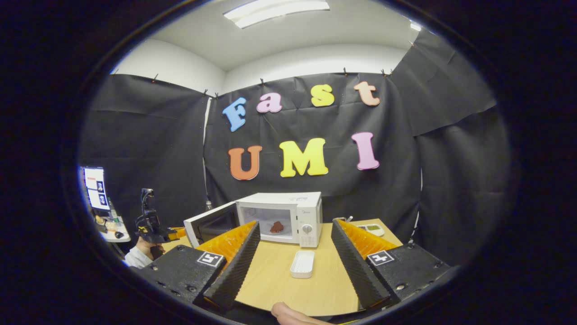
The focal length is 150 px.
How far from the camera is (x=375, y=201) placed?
0.885 m

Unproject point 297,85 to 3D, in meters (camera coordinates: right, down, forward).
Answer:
(0.057, -0.809, 1.112)

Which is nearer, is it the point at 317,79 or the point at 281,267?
the point at 281,267

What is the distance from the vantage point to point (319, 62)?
1.142 meters

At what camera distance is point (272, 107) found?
3.711 ft

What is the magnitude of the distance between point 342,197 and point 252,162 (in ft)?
2.443

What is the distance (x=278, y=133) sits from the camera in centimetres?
111.8

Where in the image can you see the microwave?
(289, 216)

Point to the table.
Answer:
(280,279)

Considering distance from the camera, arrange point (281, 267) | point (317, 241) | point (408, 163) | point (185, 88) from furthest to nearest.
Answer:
point (185, 88)
point (408, 163)
point (317, 241)
point (281, 267)

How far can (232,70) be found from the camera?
60.35 inches

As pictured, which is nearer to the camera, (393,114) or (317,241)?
(317,241)

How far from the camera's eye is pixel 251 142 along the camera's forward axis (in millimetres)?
1146

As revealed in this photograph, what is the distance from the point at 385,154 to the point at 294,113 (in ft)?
2.585

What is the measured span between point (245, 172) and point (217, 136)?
461 millimetres

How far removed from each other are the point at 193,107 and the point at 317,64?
4.508 feet

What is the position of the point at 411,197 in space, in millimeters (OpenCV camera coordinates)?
(885, 273, 757)

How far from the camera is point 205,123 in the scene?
3.918 feet

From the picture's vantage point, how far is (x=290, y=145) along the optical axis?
3.567 ft
